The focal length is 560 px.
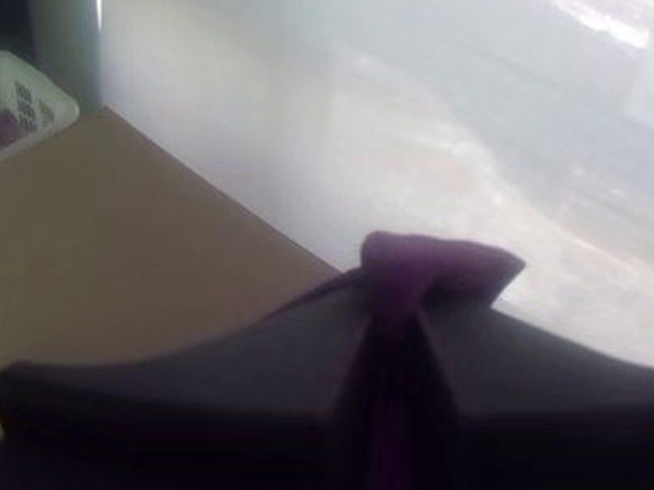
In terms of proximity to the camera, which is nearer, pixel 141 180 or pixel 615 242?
pixel 615 242

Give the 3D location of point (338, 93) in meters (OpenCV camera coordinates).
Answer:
(0.016, -0.231, 0.833)

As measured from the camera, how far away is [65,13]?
4.380 ft

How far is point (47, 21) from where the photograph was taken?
1.448 meters

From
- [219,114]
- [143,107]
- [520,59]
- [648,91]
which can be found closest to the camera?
[648,91]

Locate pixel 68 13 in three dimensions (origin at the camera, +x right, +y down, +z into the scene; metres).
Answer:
(-0.729, -0.594, 1.320)

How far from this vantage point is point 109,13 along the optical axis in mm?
1170

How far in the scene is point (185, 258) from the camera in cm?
69.9

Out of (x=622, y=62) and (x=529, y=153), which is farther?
(x=529, y=153)

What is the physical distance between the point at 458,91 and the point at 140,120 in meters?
0.889

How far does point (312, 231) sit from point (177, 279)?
1.395 feet

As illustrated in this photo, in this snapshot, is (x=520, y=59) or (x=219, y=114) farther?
(x=219, y=114)

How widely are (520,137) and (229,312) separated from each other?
1.373 ft

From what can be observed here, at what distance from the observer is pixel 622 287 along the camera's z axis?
2.247 ft

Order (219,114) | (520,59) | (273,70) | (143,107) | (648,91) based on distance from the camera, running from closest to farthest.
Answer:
(648,91) → (520,59) → (273,70) → (219,114) → (143,107)

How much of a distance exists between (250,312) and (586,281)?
45.2 centimetres

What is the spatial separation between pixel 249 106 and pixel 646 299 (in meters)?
0.739

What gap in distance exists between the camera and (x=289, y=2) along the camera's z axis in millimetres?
794

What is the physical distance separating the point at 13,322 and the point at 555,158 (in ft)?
2.298

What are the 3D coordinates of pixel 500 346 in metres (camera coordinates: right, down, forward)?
(0.019, 0.012, 0.061)

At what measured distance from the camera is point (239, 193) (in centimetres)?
116.4

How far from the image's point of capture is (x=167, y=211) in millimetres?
752

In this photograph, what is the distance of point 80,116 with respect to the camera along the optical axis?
887 mm
